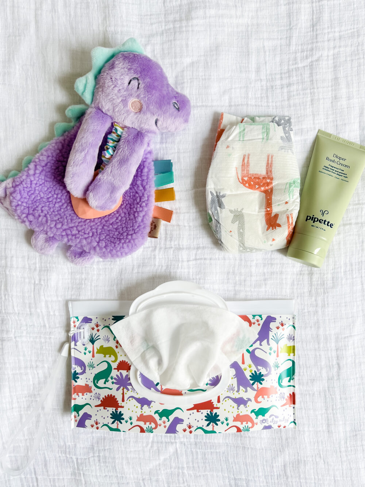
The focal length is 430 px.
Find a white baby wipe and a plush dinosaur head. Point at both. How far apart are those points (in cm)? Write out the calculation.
White baby wipe: pixel (183, 343), depth ≈ 46.5 cm
Plush dinosaur head: pixel (140, 95), depth ≈ 44.2 cm
Offset across the image ≈ 26.2 cm
Depth offset = 46.5 − 44.2 = 2.3 cm
Total distance = √(offset across the image² + depth offset²) = √(26.2² + 2.3²) = 26.3 cm
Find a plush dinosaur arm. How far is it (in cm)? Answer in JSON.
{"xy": [86, 152], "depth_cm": 43.8}
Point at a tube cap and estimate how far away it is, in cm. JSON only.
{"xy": [307, 250], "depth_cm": 46.3}
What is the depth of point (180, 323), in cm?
47.5
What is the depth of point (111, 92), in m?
0.44
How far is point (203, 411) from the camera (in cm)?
47.9
